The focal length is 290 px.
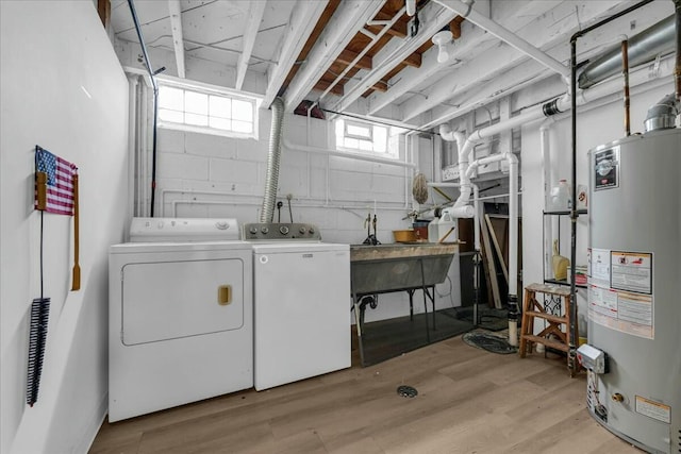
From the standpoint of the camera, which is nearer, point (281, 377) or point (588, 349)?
point (588, 349)

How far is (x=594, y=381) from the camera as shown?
1724 mm

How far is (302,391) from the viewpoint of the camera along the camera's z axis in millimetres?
2051

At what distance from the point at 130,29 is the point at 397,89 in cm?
236

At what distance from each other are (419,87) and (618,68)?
1.66 m

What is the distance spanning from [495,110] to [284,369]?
3.54 meters

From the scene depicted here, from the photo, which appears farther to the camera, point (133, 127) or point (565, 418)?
point (133, 127)

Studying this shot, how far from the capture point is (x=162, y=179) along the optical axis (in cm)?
264

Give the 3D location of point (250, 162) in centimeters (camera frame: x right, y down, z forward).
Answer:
(-91, -66, 299)

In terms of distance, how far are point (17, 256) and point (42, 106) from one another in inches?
21.8

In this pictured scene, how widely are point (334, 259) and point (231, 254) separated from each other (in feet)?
2.53

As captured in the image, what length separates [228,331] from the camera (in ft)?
6.50

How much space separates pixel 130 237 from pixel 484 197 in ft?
13.6

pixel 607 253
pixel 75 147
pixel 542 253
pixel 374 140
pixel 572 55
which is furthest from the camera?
pixel 374 140

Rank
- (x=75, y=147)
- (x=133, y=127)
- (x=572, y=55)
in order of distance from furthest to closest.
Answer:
(x=133, y=127) > (x=572, y=55) > (x=75, y=147)

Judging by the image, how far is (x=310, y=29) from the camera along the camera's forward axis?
1.87 meters

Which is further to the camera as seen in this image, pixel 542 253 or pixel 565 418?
pixel 542 253

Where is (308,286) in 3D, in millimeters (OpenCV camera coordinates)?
(-244, 447, 2209)

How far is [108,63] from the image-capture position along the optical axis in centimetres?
181

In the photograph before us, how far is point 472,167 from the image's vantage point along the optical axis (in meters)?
3.43

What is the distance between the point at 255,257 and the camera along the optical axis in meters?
2.10

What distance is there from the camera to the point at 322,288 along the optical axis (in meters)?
2.27

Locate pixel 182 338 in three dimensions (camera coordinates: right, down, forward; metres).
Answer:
(-1.00, 0.70, 1.85)
